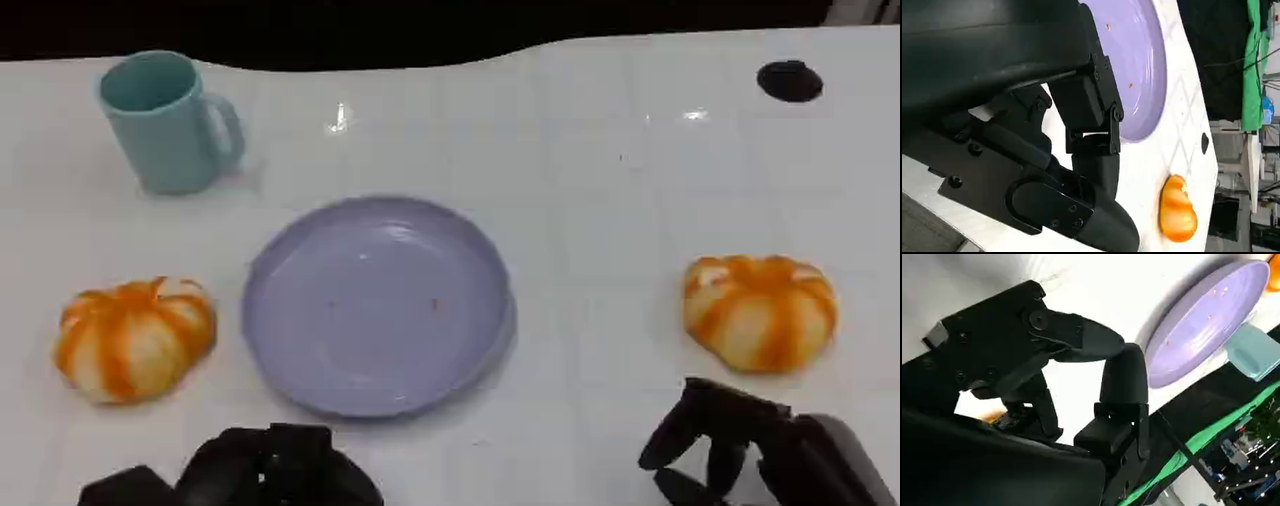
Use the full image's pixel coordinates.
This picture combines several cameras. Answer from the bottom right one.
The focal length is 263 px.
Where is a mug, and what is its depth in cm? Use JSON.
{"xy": [1257, 352], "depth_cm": 47.6}
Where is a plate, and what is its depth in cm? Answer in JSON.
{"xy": [1210, 322], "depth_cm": 36.5}
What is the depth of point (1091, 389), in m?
0.314
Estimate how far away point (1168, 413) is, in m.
0.953
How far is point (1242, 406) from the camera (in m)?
0.938
